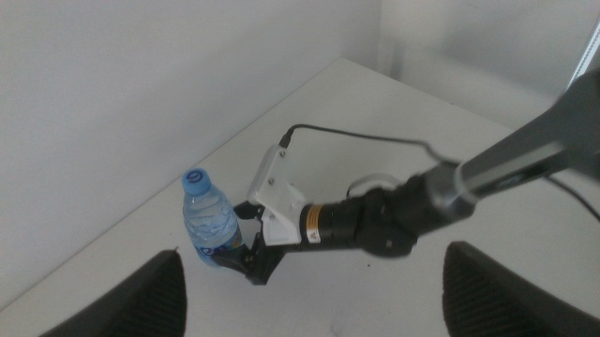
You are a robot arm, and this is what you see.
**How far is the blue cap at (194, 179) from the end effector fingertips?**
39.1 centimetres.

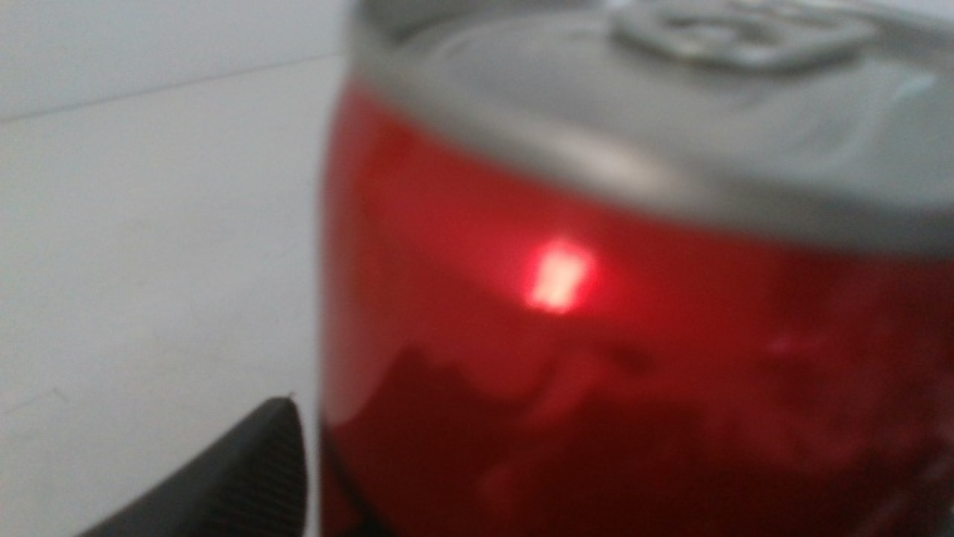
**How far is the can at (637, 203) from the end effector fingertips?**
22.5 centimetres.

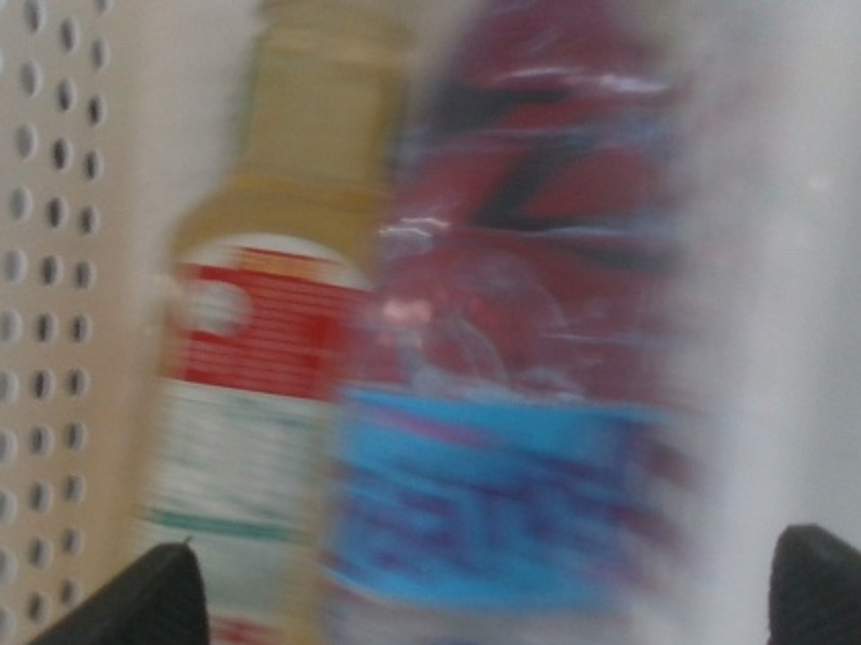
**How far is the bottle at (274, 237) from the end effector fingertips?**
14.4 centimetres.

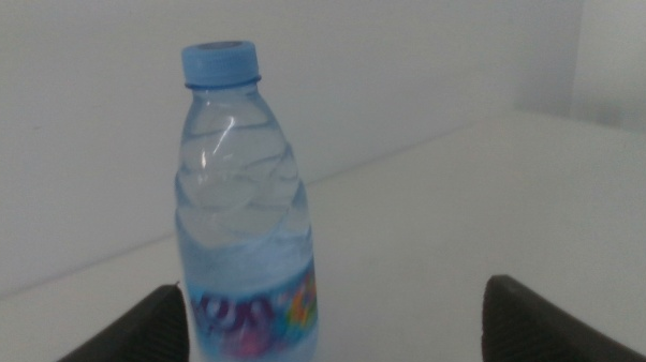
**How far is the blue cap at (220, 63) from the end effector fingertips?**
12.2 centimetres.

